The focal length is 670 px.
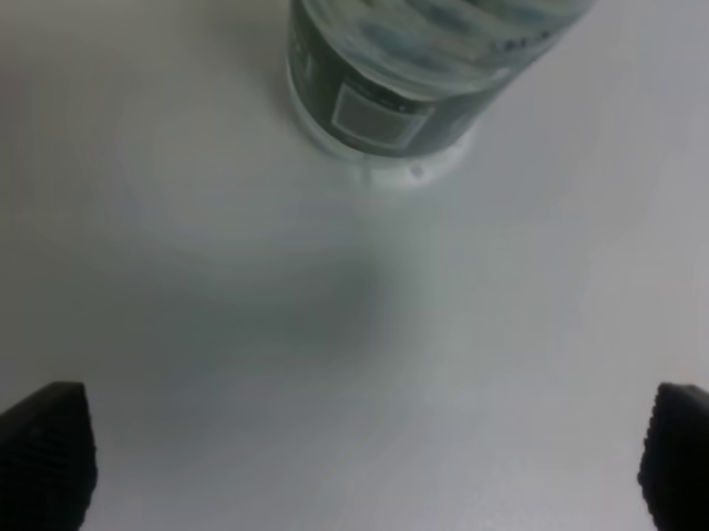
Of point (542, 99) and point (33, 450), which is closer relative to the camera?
point (33, 450)

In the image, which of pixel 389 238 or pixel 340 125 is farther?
pixel 389 238

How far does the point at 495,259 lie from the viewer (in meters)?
0.217

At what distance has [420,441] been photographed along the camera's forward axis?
20.8 cm

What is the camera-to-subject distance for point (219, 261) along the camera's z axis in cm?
20.7

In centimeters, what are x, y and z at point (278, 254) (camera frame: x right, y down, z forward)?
(-2.4, -0.3, 20.9)

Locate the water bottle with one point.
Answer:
[404,83]

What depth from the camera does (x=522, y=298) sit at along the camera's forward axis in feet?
0.711

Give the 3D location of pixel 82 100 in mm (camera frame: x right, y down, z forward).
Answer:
(-84, -50, 208)

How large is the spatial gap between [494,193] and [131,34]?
0.125 metres

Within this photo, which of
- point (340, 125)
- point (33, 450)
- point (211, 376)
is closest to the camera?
point (33, 450)

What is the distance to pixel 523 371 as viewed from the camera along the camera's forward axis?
21.4 centimetres

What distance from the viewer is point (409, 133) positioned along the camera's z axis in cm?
16.3

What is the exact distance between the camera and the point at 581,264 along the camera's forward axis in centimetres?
22.0

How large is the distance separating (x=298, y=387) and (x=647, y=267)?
0.120 metres

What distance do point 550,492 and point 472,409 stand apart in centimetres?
3.5

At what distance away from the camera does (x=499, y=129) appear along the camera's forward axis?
22.2cm
